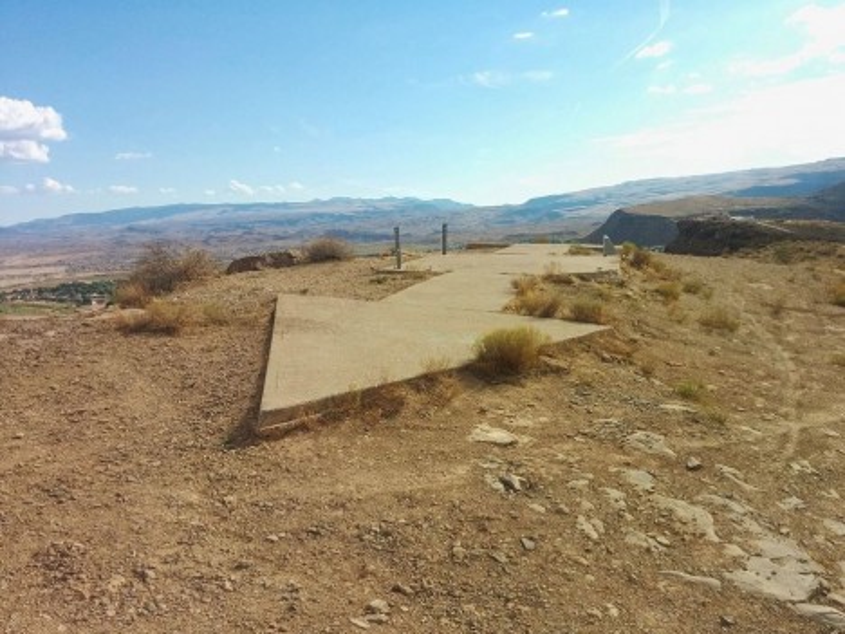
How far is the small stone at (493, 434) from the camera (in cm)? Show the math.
Edge pixels: (470, 432), (519, 439)
Actual span ≈ 36.6 cm
Apparent span = √((519 - 470)² + (439 - 432)²) = 49 px
Focal length ≈ 690 px
Distance = focal length × actual span / apparent span = 690 × 36.6 / 49 = 515.4 cm
